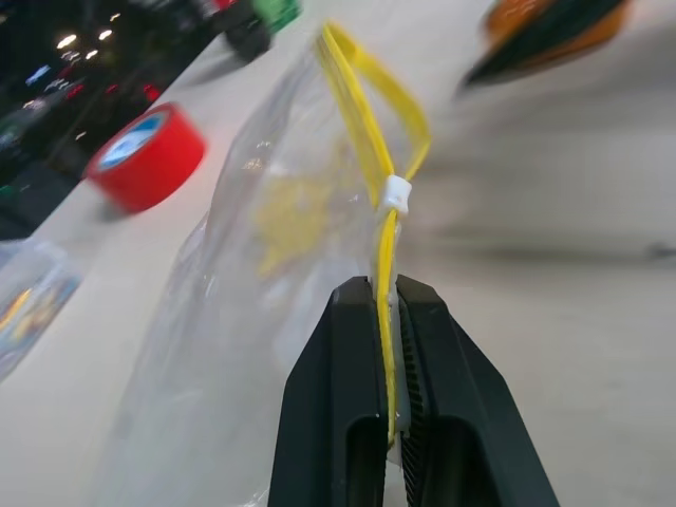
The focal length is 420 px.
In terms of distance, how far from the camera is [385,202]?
0.093m

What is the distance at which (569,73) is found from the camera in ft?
0.680

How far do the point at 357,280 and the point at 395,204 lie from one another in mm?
19

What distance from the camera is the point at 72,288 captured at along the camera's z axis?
323 mm

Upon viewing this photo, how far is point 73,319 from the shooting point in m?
0.297

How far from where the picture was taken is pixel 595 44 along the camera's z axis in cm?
21.2

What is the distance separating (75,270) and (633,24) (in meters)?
0.400

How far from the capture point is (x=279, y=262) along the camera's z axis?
206 millimetres

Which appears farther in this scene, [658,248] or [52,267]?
[52,267]

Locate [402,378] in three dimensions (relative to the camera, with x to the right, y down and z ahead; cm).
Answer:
(1.1, 2.0, 7.0)

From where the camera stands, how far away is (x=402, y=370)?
0.234ft

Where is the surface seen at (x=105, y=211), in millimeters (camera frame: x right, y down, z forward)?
(-230, -46, 408)

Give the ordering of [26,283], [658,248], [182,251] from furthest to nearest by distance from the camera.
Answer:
[26,283]
[182,251]
[658,248]

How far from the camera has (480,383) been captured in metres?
0.065

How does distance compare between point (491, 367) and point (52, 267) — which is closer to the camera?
point (491, 367)

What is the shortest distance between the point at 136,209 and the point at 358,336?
351 mm

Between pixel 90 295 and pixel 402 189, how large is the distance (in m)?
0.296

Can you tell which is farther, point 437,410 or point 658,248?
point 658,248

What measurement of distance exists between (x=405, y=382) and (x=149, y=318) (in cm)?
21.3

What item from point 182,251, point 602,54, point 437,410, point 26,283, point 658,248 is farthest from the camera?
point 26,283

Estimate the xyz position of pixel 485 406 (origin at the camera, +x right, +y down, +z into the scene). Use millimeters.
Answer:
(22, 22, 62)

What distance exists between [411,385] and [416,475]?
0.047 ft

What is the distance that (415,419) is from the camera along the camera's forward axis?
0.063 metres
